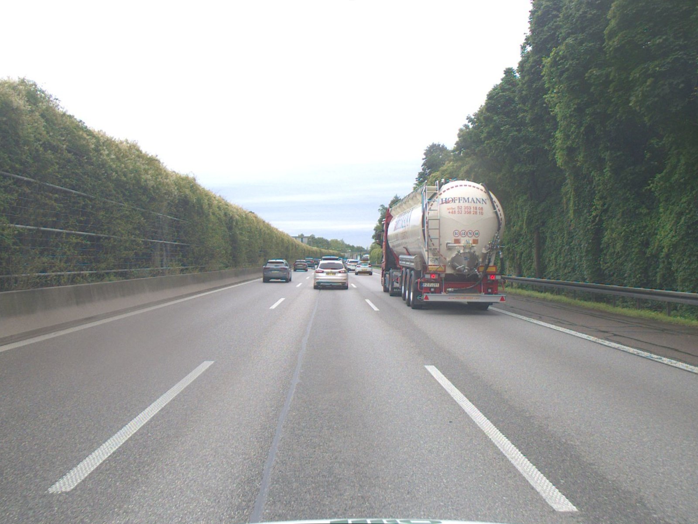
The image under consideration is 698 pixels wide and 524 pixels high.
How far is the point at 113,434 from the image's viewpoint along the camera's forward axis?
6175 mm

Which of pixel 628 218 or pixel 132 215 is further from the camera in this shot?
pixel 628 218

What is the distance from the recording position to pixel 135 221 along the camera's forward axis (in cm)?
2290

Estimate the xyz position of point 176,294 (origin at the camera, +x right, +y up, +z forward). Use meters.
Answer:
(-6.44, -1.15, 26.32)

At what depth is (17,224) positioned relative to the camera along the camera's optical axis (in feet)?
49.4

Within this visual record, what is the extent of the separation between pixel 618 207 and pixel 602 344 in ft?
52.9

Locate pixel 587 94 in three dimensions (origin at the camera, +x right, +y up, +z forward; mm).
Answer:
(8277, 5509, 24396)

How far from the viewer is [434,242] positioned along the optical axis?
1913cm

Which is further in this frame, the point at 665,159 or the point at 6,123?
the point at 665,159

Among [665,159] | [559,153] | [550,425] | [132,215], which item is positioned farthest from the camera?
[559,153]

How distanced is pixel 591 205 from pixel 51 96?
2104 cm

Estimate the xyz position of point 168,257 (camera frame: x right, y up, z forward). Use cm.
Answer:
(-771, 19, 3013)

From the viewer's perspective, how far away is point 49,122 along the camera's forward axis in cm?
1637

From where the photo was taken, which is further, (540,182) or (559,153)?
(540,182)

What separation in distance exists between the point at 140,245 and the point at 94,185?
539 centimetres

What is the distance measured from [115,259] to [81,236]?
160 cm

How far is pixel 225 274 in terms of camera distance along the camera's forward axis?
39770 mm

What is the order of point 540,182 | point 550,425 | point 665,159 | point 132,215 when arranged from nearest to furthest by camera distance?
1. point 550,425
2. point 132,215
3. point 665,159
4. point 540,182

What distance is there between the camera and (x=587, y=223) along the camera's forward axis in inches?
1150

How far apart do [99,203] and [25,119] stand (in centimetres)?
619

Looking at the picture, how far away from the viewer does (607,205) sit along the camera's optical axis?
28.9 meters

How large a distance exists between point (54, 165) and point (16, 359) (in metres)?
7.82

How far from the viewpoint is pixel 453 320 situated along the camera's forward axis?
710 inches
